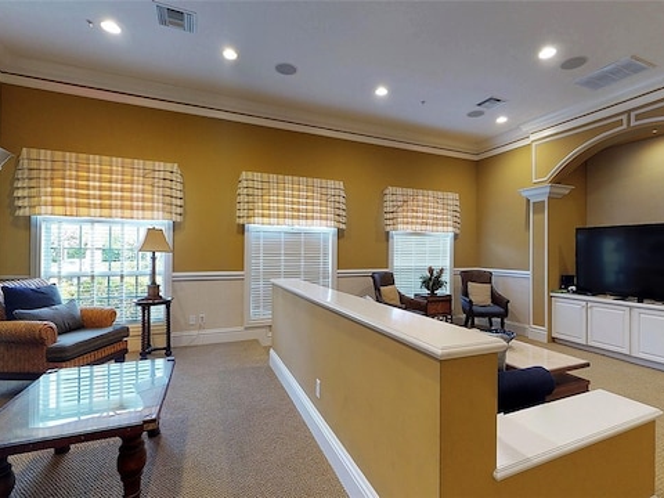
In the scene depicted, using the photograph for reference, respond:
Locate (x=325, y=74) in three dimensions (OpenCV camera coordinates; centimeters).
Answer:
(-6, -194, 408)

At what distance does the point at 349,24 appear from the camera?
10.4ft

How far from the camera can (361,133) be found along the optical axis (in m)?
5.61

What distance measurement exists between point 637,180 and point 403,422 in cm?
529

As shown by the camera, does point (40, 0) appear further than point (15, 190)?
No

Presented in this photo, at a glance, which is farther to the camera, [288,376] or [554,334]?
[554,334]

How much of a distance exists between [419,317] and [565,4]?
287 cm

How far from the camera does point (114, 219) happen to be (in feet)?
14.5

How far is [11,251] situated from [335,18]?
4.11 m

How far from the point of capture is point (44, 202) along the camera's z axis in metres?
4.12

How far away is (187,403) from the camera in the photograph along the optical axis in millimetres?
3068

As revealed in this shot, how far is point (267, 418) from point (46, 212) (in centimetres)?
335

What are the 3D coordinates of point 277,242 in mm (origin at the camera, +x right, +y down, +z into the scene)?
(-747, -89, 5182)

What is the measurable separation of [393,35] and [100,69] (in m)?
3.24

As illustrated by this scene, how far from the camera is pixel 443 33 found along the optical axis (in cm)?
326

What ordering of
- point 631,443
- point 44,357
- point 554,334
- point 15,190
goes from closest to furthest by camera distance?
point 631,443 < point 44,357 < point 15,190 < point 554,334

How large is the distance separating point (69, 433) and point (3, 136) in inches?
153

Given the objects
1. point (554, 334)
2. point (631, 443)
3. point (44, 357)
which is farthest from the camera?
point (554, 334)

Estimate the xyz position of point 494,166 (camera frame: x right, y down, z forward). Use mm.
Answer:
(2768, -1396, 6073)

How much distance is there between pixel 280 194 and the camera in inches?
200

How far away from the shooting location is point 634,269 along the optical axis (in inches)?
163

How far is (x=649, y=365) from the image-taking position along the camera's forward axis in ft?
12.9
